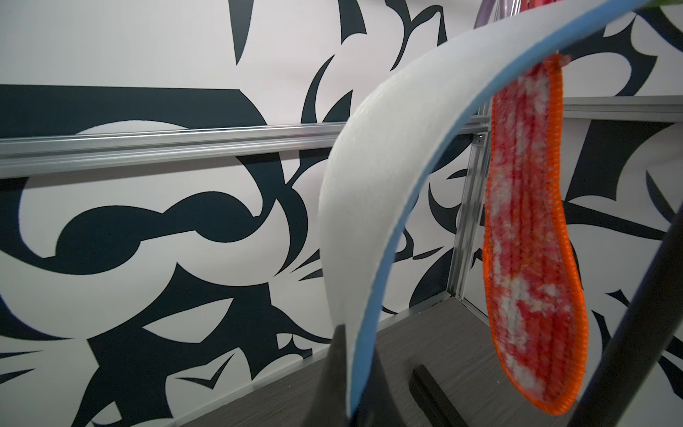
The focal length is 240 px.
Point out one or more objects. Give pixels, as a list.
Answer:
- orange-rimmed insole (533, 259)

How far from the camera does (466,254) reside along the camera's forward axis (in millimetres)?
622

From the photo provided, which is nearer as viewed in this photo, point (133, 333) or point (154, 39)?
point (154, 39)

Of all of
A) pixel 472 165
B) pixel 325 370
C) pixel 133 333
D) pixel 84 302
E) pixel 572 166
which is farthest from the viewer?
pixel 472 165

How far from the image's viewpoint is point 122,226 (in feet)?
0.965

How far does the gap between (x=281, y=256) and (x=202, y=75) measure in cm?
26.4

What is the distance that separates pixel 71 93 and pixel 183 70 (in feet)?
0.338

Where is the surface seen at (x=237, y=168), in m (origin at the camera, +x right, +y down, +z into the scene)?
(-0.156, -0.049, 0.334)

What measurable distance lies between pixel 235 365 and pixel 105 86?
1.384 feet

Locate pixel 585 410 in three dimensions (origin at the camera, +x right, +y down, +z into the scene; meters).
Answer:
(0.195, 0.158, 0.196)

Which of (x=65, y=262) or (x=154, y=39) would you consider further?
(x=65, y=262)

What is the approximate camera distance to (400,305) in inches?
23.45

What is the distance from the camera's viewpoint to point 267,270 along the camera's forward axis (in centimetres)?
40.4

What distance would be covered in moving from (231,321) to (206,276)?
0.092 meters

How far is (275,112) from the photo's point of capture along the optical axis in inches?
13.07

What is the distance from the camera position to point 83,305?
0.981 feet

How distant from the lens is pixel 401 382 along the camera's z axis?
429mm

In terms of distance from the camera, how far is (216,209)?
0.338 m
